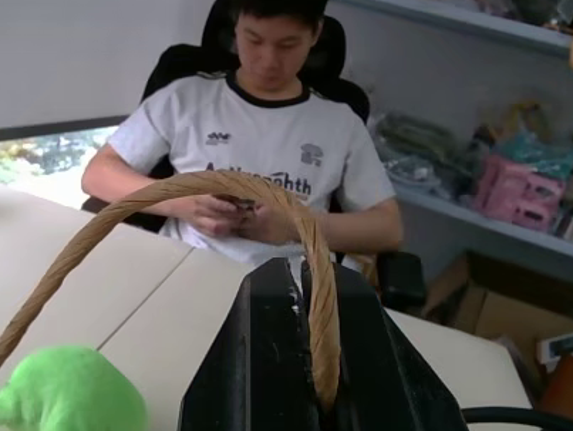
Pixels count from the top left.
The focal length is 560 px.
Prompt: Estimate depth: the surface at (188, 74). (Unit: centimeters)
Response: approx. 116.2 centimeters

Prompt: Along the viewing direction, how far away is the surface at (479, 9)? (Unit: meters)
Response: approx. 1.488 meters

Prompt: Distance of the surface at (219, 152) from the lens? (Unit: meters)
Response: approx. 1.081 meters

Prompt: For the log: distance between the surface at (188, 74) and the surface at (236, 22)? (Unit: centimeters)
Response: approx. 19.8 centimeters

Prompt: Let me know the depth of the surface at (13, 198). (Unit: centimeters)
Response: approx. 68.9 centimeters

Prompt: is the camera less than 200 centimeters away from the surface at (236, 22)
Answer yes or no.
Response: yes

